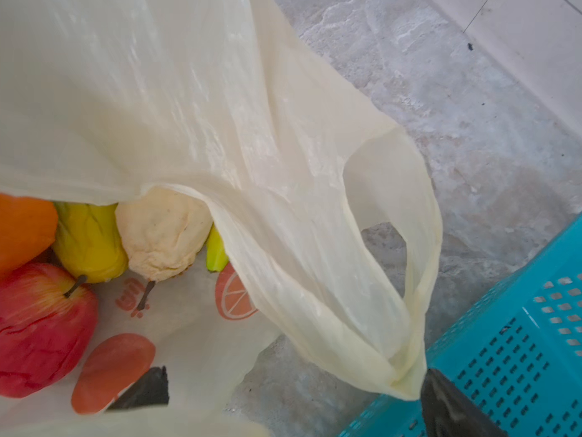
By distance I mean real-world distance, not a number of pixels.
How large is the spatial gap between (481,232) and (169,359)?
32.0 centimetres

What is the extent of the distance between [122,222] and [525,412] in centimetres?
36.4

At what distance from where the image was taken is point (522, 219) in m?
0.31

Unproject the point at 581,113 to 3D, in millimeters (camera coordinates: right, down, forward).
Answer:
(377, -127, 359)

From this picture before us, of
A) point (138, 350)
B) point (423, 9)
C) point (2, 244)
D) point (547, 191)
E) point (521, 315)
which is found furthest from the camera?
point (423, 9)

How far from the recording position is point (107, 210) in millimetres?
204

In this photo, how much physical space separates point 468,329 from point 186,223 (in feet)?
0.61

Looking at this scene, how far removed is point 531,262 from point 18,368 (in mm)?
314

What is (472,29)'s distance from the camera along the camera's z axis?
0.39 m

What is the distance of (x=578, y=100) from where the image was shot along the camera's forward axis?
352 millimetres

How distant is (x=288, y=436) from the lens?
219mm

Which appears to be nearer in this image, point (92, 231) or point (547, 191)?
point (92, 231)

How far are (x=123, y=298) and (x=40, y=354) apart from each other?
63mm

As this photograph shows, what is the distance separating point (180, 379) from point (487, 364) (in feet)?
0.89

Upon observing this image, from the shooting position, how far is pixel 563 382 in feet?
0.85

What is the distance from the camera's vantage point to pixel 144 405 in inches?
3.00

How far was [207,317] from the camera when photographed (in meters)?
0.23

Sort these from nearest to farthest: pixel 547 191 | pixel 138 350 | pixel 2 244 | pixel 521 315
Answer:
pixel 2 244 < pixel 138 350 < pixel 521 315 < pixel 547 191

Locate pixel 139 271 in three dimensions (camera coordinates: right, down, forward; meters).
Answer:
(-0.109, 0.036, 0.203)

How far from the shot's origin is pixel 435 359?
145mm

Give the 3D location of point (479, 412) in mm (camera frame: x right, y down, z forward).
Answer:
(47, 45, 68)

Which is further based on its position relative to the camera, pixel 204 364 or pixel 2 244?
pixel 204 364

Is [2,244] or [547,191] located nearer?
[2,244]
